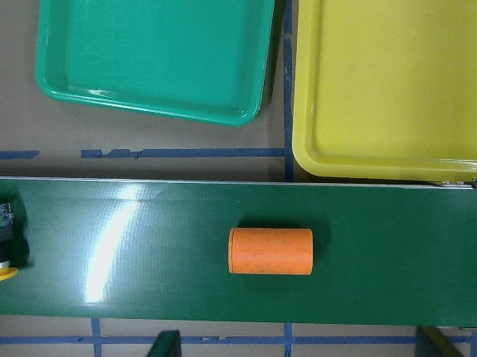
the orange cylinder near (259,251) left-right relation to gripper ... left
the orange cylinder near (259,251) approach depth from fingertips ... 20.7 cm
